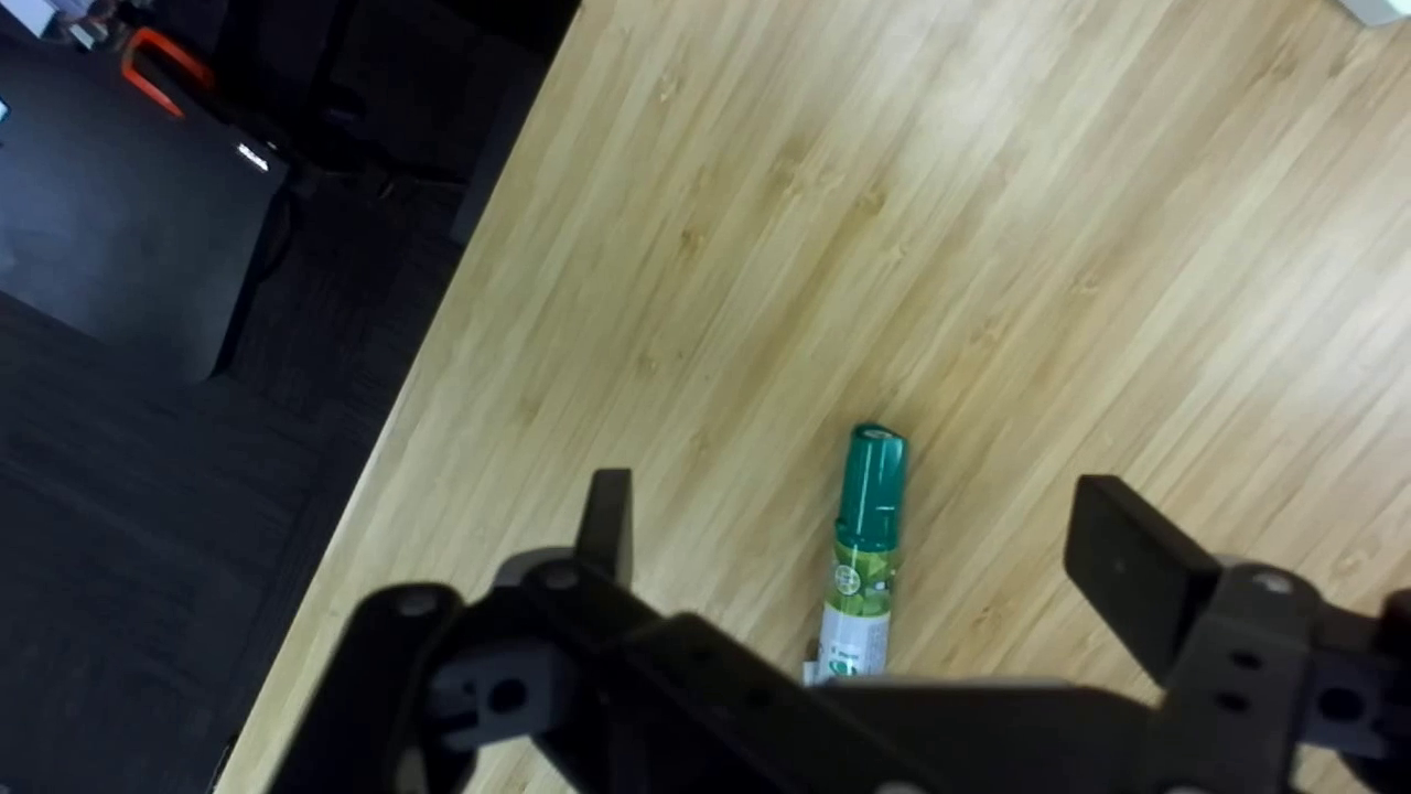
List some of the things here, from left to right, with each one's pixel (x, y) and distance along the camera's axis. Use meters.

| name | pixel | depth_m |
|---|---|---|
| orange clamp | [144, 36] | 0.381 |
| green spray bottle | [864, 565] | 0.241 |

